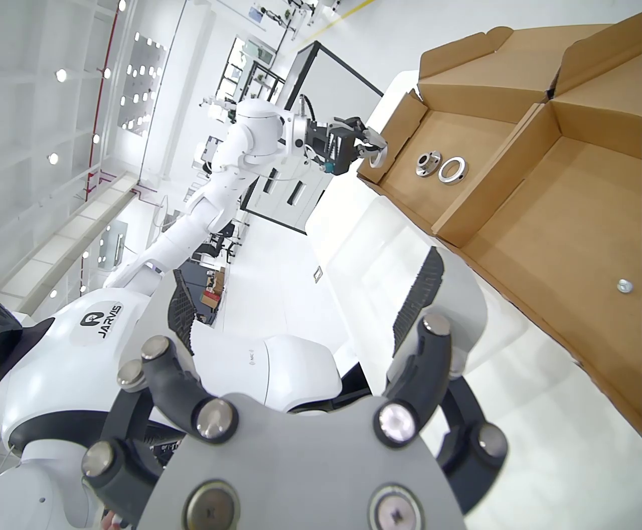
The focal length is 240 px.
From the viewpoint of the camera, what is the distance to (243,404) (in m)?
0.060

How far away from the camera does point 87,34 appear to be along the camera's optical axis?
3606mm

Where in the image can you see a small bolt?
[624,285]

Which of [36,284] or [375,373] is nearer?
[375,373]

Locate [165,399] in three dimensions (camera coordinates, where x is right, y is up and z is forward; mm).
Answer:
(-36, -36, 60)

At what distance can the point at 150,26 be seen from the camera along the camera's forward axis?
4.491 m

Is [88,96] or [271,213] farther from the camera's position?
[88,96]

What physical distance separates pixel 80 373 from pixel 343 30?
4869mm

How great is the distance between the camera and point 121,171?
5.701 m

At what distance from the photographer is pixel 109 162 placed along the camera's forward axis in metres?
5.599

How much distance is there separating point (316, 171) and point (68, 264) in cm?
549.6

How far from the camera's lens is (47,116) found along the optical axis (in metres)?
3.598

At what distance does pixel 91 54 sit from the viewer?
3950 millimetres

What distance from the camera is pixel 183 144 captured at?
221.67 inches

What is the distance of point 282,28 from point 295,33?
301 millimetres

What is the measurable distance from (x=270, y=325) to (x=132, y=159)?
5593 millimetres

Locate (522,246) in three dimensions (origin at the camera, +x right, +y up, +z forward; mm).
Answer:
(290, 15, 301)

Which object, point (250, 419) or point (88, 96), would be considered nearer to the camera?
point (250, 419)
